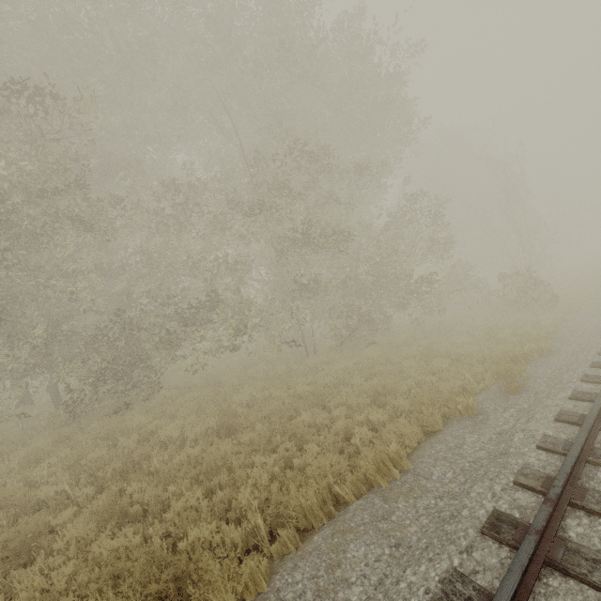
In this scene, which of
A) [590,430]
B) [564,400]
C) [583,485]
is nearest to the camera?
[583,485]

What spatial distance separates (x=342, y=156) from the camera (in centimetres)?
1641

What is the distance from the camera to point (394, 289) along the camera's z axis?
15.2 m

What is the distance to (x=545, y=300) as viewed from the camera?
14664 millimetres

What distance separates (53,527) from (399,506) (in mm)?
6381

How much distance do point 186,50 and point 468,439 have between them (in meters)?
17.0

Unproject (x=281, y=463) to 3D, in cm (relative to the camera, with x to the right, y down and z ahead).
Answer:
(-38, 320, 591)

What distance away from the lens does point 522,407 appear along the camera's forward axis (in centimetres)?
599

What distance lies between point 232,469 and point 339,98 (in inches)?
611

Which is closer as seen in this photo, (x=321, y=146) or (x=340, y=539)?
(x=340, y=539)

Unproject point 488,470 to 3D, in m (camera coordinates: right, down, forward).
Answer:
(2.68, 2.42, 4.27)

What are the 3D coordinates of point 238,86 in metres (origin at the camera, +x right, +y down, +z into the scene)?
(-2.58, -8.83, 12.41)

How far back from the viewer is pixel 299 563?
3.50m

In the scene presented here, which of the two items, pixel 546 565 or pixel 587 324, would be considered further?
pixel 587 324

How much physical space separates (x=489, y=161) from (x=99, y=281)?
25.3 meters

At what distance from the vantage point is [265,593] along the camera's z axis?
3.23m

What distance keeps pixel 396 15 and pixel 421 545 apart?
17.5m

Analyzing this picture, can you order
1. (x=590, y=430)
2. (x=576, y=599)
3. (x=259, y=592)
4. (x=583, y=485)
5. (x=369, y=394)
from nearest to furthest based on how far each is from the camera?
(x=576, y=599) → (x=259, y=592) → (x=583, y=485) → (x=590, y=430) → (x=369, y=394)

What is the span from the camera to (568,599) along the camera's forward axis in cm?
257

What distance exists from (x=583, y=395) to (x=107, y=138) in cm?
1639

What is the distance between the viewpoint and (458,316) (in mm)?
16000

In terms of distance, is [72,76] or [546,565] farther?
[72,76]
